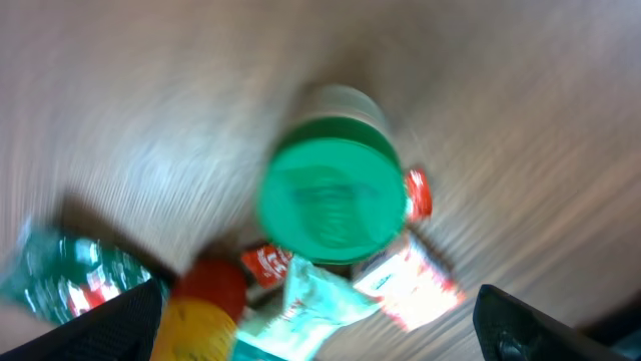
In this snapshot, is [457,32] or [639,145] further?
[639,145]

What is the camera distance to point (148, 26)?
0.185 metres

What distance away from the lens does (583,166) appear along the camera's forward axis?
0.696 feet

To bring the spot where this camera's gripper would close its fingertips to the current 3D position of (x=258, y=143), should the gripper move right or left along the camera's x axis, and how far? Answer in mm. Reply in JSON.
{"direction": "left", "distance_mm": 39}

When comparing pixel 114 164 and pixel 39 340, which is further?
pixel 114 164

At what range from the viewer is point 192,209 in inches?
9.79

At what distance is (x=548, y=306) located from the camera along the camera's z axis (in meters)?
0.279

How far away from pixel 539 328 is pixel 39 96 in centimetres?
28.3

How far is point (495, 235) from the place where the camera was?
0.800 feet

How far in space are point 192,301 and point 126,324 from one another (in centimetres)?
16.2

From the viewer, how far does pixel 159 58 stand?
19.4 centimetres

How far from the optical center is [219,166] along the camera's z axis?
22.8cm

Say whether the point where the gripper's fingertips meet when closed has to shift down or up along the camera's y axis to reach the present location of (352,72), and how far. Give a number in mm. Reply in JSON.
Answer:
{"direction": "up", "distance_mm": 98}

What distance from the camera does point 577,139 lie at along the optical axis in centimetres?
20.3

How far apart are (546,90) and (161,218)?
0.278m

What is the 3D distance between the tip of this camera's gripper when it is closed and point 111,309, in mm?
52

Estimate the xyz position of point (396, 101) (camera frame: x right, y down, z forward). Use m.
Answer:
(0.048, -0.048, 0.198)

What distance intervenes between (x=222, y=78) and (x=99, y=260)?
0.187 meters

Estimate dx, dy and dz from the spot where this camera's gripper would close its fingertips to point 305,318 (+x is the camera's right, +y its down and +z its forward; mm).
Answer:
(-8, 68, 147)

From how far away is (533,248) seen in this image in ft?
0.815

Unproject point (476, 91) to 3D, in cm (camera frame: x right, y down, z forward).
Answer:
(9.5, -5.2, 19.2)

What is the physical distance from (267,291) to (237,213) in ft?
0.275

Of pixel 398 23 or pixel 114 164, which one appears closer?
pixel 398 23

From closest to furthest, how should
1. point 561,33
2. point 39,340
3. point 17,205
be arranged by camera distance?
point 39,340 < point 561,33 < point 17,205

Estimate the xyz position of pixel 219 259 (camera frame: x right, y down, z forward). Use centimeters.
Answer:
(-8.1, 6.6, 26.9)

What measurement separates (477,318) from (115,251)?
0.269 m

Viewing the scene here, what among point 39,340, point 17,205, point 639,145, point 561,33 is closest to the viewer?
point 39,340
